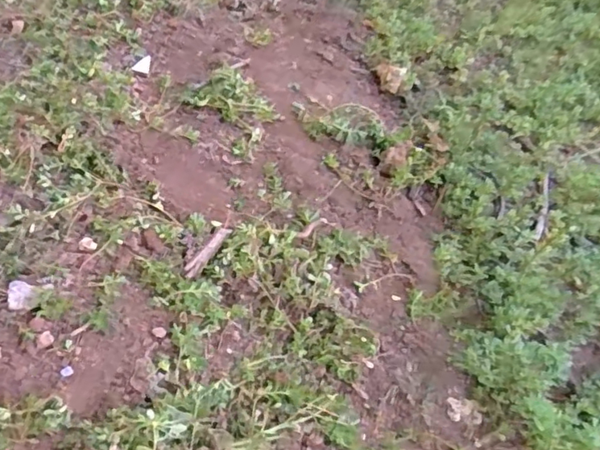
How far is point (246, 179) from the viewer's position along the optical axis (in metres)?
0.890

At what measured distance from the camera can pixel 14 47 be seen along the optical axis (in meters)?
0.930

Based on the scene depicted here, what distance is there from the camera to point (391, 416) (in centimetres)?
72.1

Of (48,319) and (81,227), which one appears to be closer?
(48,319)

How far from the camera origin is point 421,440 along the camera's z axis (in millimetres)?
709

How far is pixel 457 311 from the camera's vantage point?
2.704 feet

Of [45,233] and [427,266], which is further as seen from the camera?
[427,266]

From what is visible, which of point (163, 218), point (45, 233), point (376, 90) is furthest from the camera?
point (376, 90)

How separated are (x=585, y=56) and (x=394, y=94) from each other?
0.446 metres

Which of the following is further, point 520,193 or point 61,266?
point 520,193

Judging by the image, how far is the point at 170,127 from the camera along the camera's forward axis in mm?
901

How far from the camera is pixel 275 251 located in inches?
30.67

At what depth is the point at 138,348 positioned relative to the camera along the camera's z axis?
668mm

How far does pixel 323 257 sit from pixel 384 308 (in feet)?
0.371

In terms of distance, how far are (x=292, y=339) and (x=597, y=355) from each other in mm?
449

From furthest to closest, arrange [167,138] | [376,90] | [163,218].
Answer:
[376,90] → [167,138] → [163,218]

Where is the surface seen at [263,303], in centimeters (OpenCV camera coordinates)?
(-5.0, 10.8, 75.3)

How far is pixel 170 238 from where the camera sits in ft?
2.517

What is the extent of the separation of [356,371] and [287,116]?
1.585 feet

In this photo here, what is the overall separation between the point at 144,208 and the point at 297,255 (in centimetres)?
23.2

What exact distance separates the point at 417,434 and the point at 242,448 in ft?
0.770

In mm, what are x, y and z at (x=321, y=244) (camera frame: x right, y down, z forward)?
(28, 29, 816)

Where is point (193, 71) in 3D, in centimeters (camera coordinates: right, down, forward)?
(-19.7, -28.2, 101.6)
